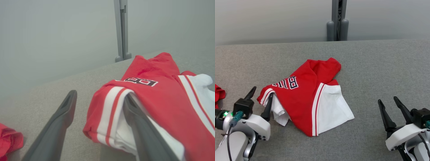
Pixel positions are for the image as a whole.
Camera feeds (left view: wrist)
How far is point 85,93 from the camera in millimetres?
273

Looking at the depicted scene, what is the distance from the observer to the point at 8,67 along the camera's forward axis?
0.54 m

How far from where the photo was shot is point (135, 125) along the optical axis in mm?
74

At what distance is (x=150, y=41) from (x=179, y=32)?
21.2 centimetres

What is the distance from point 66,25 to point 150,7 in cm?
46.0

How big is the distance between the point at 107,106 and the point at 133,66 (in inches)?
6.00

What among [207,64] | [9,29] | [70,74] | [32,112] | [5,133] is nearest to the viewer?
[5,133]

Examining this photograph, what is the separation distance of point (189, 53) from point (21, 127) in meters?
0.51

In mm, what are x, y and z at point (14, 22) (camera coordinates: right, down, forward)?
(-413, -259, 459)

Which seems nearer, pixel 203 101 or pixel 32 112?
pixel 203 101

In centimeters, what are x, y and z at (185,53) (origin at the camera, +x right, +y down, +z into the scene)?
(25.3, -8.9, 37.1)

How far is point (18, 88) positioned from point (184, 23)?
1.11 meters

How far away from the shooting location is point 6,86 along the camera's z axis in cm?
58.9

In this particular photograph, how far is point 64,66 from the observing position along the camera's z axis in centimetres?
64.0

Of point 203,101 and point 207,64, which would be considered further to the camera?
point 207,64

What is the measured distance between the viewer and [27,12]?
0.46 metres

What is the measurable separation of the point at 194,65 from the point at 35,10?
2.071 feet

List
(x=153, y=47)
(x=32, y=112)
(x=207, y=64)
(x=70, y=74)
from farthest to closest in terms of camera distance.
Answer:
(x=153, y=47) > (x=70, y=74) > (x=207, y=64) > (x=32, y=112)

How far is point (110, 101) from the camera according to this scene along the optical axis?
10.0 centimetres

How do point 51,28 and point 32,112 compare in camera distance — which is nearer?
point 32,112

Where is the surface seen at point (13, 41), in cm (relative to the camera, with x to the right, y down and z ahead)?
(-44.8, -18.9, 49.2)

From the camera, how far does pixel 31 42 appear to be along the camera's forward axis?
521 mm

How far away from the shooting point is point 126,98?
0.307ft
